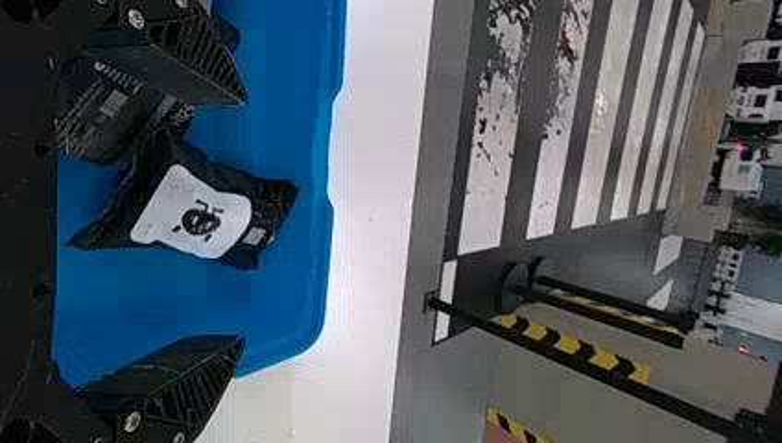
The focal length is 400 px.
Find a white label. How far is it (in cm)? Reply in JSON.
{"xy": [194, 218], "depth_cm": 24.3}
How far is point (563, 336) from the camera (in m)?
2.244
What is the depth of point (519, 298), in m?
2.510
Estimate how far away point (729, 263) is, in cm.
1016.5
